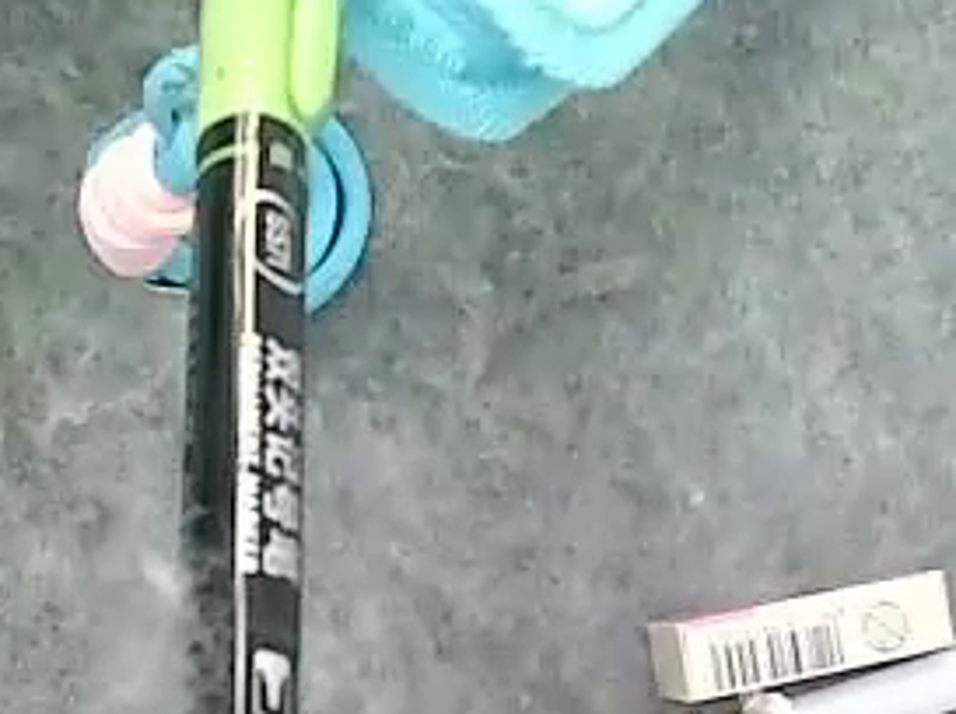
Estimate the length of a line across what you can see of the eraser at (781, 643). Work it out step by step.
True span: about 6.3 cm
Edges: (653, 667), (949, 612)
Span in pixels = sqrt((949 - 653)^2 + (667 - 612)^2) = 301 px
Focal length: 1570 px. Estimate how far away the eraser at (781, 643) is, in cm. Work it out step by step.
Depth = focal length * true span / span in pixels = 1570 * 6.3 / 301 = 32.9 cm
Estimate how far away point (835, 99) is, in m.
0.34
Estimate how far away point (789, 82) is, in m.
0.33
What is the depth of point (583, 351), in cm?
31.8
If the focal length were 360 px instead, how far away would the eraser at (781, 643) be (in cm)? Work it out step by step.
Depth = focal length * true span / span in pixels = 360 * 6.3 / 301 = 7.5 cm
